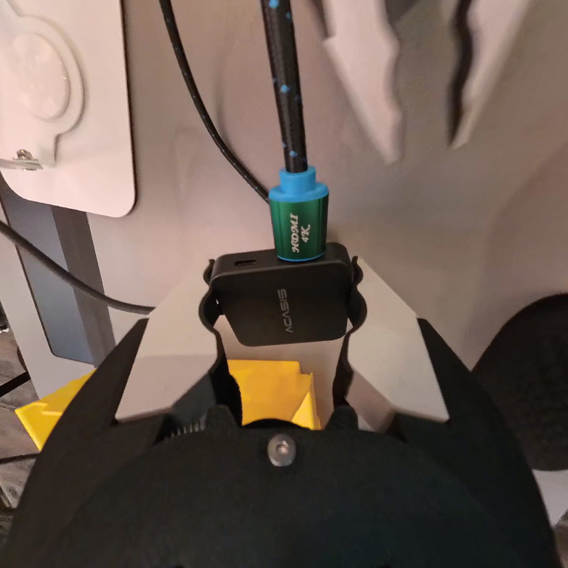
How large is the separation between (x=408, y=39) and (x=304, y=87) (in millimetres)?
76

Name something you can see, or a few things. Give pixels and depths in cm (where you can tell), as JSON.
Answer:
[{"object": "blue collar", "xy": [298, 187], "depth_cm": 7.7}, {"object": "white flat plate", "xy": [61, 92], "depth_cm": 21.5}, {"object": "thin black cable", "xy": [79, 285]}, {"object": "small port", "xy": [245, 263], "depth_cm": 10.1}, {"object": "black switch", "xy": [285, 307], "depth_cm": 11.1}]

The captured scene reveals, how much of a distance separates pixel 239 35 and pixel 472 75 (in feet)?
0.586

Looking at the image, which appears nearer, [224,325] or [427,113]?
[427,113]

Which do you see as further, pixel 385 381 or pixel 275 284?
pixel 275 284

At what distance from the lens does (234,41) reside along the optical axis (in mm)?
186

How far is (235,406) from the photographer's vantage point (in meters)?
0.203

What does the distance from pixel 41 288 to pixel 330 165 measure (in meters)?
0.398

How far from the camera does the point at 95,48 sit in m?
0.204

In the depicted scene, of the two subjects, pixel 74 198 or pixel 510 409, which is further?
pixel 74 198

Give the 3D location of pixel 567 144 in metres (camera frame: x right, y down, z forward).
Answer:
(0.200, -0.098, 0.168)

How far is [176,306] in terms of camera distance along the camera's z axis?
9.4 centimetres

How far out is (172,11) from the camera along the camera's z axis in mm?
181

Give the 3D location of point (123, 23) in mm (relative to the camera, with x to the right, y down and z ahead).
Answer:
(-133, -216, 197)

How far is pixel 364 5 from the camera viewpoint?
88mm

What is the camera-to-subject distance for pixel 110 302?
245 millimetres

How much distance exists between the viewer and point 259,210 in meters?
0.227

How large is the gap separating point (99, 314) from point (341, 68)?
0.366m
